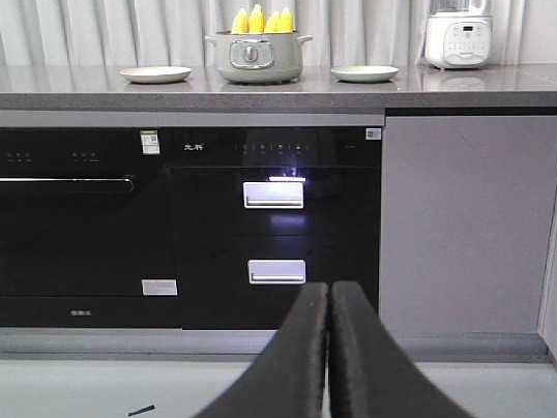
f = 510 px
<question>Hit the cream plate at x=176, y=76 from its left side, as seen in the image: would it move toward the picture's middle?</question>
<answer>yes</answer>
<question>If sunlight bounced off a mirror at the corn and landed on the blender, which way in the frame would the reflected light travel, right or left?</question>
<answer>right</answer>
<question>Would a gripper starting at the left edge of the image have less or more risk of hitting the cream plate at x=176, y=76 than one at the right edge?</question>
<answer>more</answer>
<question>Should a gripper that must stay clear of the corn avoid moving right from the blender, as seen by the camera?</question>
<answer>no</answer>
